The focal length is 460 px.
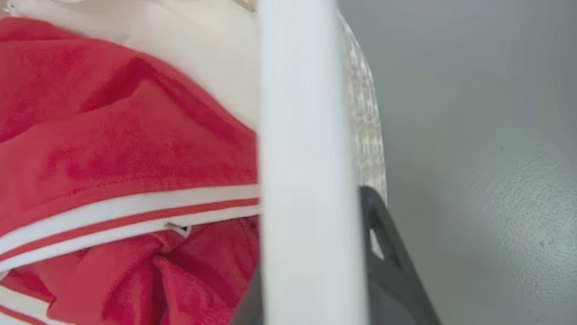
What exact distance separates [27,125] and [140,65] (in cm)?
4.6

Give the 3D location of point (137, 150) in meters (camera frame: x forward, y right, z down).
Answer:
(0.167, -0.054, -0.004)

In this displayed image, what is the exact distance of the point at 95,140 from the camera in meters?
0.16

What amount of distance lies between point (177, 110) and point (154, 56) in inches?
0.92

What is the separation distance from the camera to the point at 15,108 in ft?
0.56

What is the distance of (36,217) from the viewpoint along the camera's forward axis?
147 millimetres

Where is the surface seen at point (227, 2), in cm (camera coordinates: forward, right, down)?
(17.9, -2.4, -6.2)

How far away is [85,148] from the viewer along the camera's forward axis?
0.518ft

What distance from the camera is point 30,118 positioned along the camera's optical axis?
17.1cm

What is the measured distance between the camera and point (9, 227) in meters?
0.15

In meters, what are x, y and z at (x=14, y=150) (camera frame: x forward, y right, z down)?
(0.156, -0.091, -0.004)

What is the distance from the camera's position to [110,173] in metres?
0.16

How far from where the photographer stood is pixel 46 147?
0.506 feet

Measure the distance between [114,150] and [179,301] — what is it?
0.194 ft

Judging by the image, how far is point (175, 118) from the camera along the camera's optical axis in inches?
6.96
